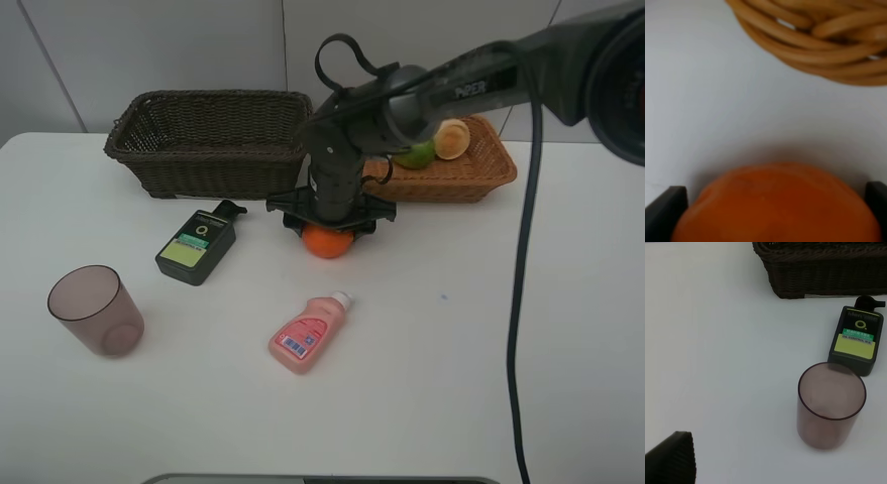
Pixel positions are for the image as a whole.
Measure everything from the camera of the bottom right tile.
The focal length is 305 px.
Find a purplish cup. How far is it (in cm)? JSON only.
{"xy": [830, 411], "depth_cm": 39.0}
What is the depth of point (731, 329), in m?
0.49
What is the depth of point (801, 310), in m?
0.52
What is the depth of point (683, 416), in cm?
40.1
